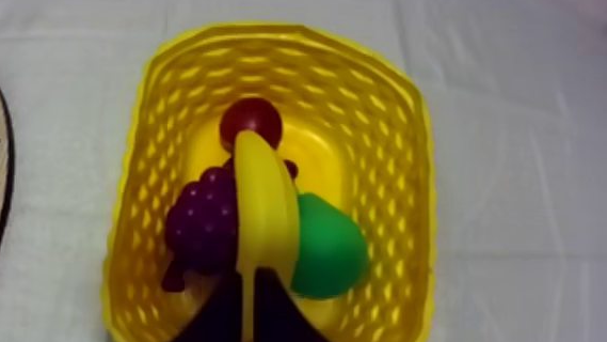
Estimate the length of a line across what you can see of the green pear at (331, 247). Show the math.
True size ~ 6.3 cm
Endpoints: (328, 299), (335, 207)
Size in pixels = sqrt((335 - 328)**2 + (299 - 207)**2) = 92 px
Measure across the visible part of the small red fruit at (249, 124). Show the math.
True size ~ 4.7 cm
Endpoints: (218, 129), (281, 120)
Size in pixels = sqrt((281 - 218)**2 + (129 - 120)**2) = 64 px
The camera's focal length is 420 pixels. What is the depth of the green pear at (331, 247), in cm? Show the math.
Distance from the camera = focal length * true size / size in pixels = 420 * 6.3 / 92 = 28.8 cm
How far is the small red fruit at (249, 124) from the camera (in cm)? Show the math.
Distance from the camera = focal length * true size / size in pixels = 420 * 4.7 / 64 = 30.8 cm
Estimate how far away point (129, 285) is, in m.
0.23
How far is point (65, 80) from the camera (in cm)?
33.1
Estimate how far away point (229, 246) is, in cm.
26.9
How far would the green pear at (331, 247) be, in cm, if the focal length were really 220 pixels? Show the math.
Distance from the camera = focal length * true size / size in pixels = 220 * 6.3 / 92 = 15.1 cm
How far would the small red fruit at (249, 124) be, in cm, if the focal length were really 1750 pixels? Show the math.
Distance from the camera = focal length * true size / size in pixels = 1750 * 4.7 / 64 = 128.5 cm
